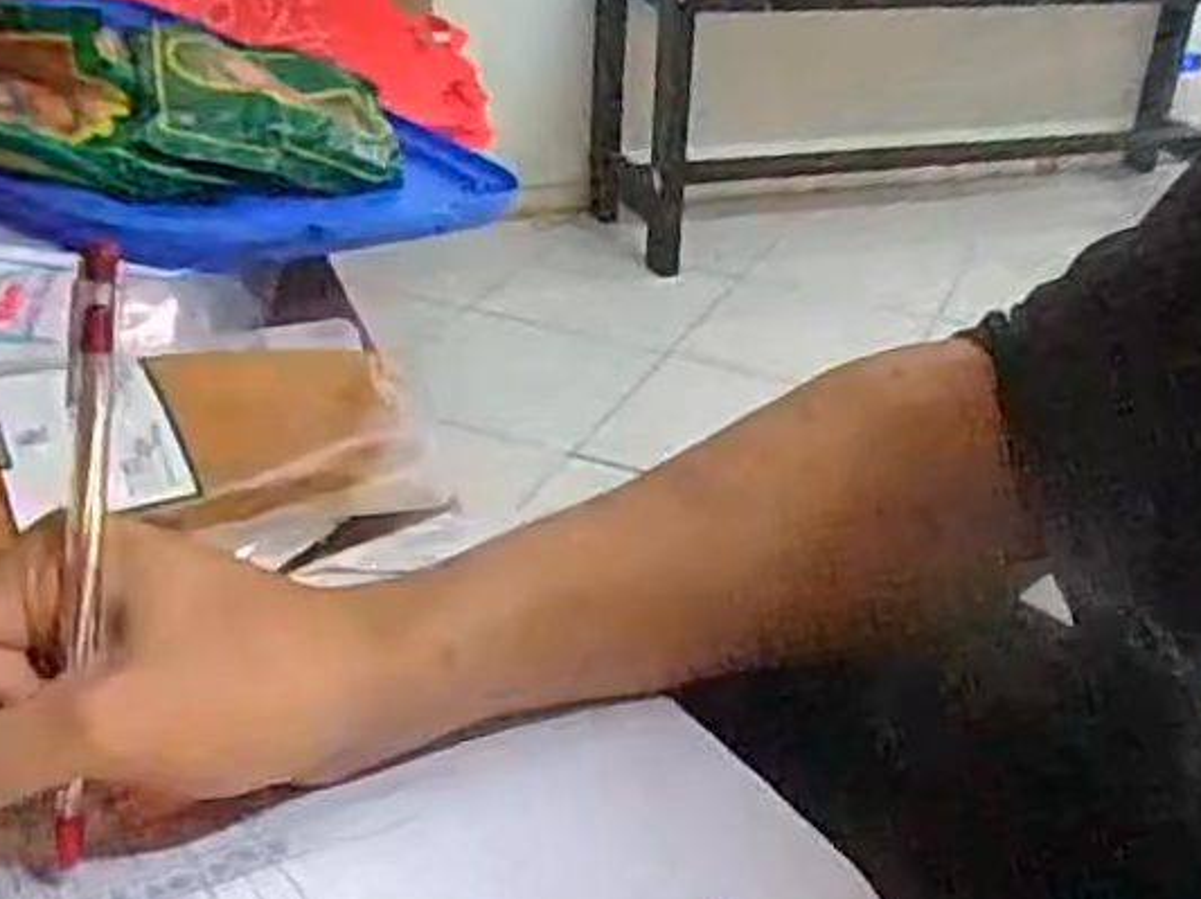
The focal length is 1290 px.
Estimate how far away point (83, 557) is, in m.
0.32
